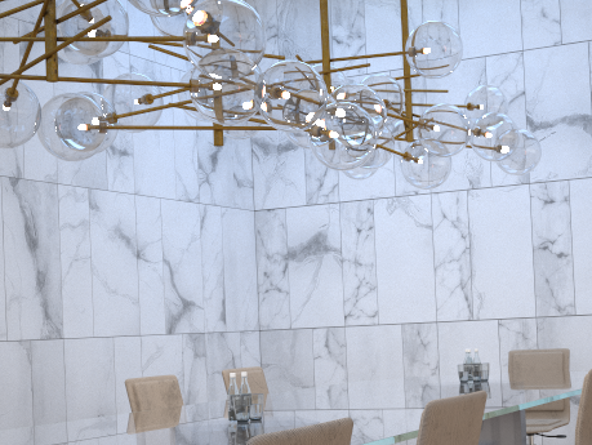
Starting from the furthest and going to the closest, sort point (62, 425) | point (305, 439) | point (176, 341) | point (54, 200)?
1. point (176, 341)
2. point (54, 200)
3. point (62, 425)
4. point (305, 439)

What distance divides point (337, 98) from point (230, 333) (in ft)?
21.8

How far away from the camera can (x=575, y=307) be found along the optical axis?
10.3 meters

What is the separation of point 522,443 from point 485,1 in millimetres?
5068

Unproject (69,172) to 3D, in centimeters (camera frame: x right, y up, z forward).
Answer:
(-184, 40, 957)

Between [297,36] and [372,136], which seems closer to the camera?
[372,136]

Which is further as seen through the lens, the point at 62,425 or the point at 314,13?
the point at 314,13

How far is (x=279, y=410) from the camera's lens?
18.4ft

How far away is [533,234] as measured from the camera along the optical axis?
34.5ft

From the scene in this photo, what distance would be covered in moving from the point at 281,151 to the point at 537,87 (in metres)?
2.78

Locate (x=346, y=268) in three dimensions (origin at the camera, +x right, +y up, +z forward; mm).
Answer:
(507, -467, 11463)

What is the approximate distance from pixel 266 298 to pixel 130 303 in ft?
6.96

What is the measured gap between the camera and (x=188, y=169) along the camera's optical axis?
36.3 feet

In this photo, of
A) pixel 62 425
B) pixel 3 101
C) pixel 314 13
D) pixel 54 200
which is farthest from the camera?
pixel 314 13

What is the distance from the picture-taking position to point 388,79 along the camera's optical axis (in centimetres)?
627

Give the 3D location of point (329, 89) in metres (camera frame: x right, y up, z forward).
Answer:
(0.18, 0.69, 6.02)

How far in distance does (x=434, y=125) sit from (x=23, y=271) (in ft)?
13.9

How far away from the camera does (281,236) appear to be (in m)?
11.9

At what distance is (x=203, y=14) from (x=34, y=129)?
3.58ft

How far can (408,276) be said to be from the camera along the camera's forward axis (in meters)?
11.1

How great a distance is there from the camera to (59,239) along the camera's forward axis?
9.40 meters

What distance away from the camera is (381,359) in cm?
1121
